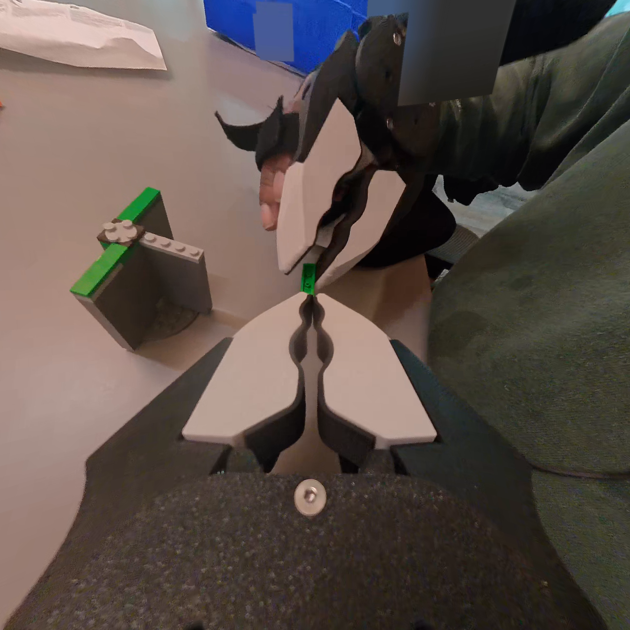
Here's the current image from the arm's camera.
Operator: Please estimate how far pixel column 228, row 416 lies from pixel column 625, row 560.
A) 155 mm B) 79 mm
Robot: A
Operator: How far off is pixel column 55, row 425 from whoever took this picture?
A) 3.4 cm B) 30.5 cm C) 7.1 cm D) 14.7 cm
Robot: D
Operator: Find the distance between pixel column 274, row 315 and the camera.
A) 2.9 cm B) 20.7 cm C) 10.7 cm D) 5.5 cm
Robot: C
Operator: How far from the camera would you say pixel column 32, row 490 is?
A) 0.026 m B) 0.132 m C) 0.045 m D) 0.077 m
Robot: B
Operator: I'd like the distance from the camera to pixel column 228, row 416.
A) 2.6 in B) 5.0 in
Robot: A
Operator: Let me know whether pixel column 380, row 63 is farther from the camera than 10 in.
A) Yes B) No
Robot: B
